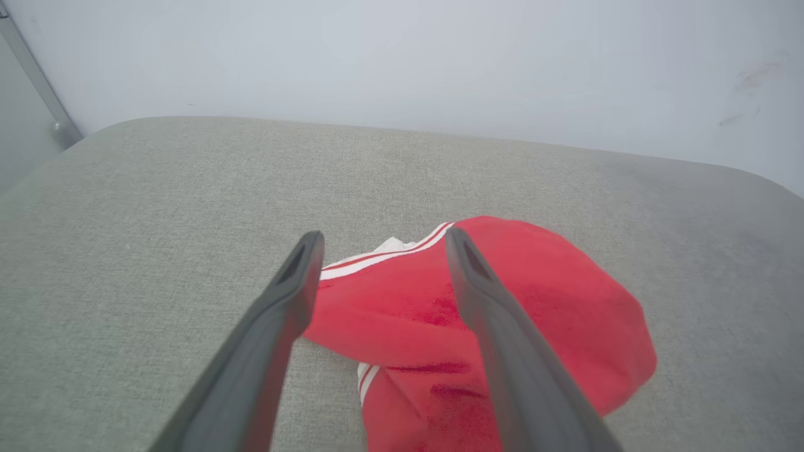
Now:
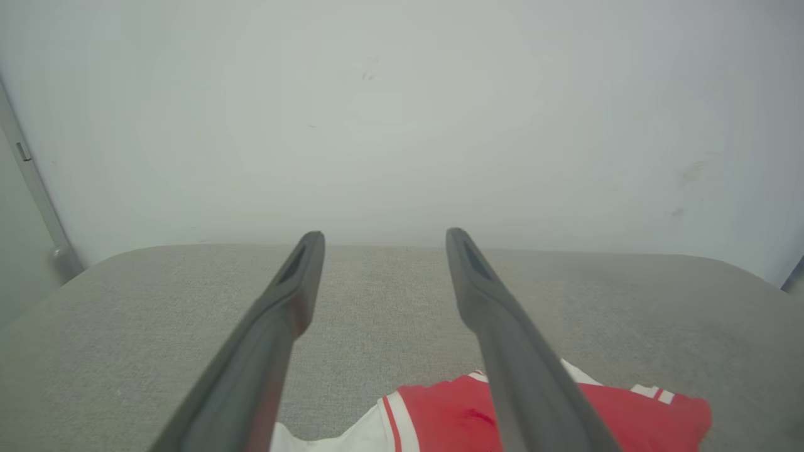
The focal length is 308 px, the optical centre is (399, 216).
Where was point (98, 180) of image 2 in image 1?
[87, 45]
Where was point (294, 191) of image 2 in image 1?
[303, 64]
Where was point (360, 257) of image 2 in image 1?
[378, 136]
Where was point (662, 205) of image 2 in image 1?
[712, 112]
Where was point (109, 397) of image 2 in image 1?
[118, 250]
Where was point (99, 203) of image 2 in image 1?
[92, 73]
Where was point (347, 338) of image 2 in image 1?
[364, 209]
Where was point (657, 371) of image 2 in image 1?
[687, 266]
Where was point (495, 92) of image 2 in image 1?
out of view
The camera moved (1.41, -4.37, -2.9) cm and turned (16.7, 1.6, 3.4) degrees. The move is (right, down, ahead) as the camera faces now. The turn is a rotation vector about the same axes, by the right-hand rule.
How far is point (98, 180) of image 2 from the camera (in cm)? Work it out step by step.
Match in image 1: (87, 45)
Lens distortion: too large to triangulate
Depth ≈ 59.6 cm
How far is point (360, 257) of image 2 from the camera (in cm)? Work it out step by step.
Match in image 1: (378, 136)
Lens distortion: small
Corrected for the turn = (378, 136) rotated by (-16.7, -1.6, -3.4) degrees = (368, 229)
Parallax in y = 229 - 257 = -28 px
Pixels from centre = 229 - 216 = 13 px
Depth = (focal length * move down - pixels from centre * move ahead) / parallax = (308 * (-4.37) - 13 * (-2.9)) / (-28) = (-1345.96 - (-37.7)) / (-28) = -1308.26 / (-28) = 46.7 cm
